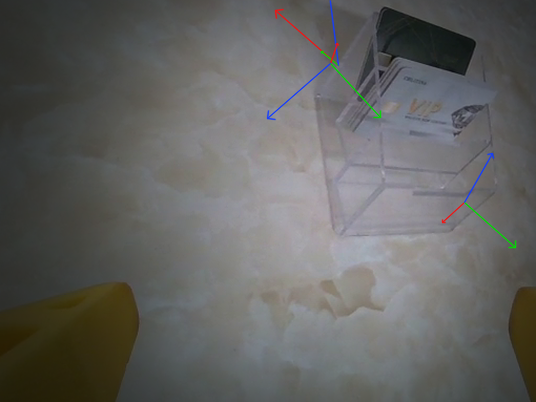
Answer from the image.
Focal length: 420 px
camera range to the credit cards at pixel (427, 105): 25.8 centimetres
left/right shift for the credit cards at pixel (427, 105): 6.5 centimetres right
